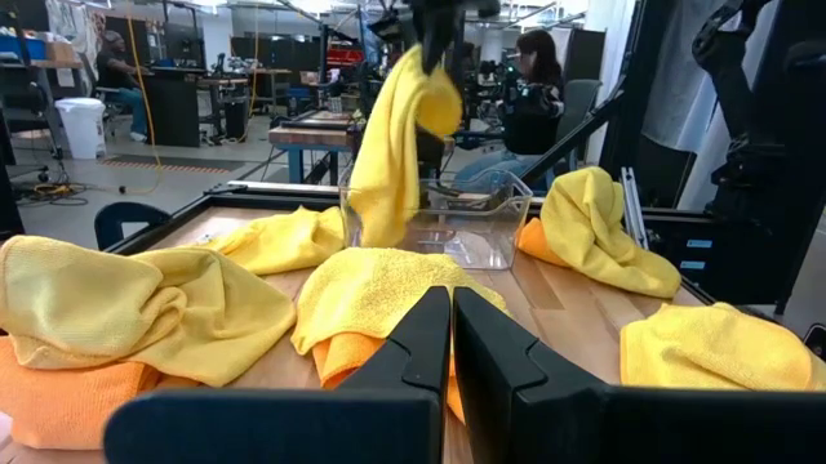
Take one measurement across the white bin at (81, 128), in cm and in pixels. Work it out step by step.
True size: about 53.8 cm
Opposite edges: (80, 98), (80, 159)
Size in pixels = 159 - 98 = 61 px
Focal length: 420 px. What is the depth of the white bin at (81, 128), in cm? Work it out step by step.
Distance from the camera = focal length * true size / size in pixels = 420 * 53.8 / 61 = 370.4 cm
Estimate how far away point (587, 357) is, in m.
0.40
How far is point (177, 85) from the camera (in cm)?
405.0
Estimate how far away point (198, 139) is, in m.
4.26
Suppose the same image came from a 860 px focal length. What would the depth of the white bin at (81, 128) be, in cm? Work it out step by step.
Distance from the camera = focal length * true size / size in pixels = 860 * 53.8 / 61 = 758.5 cm
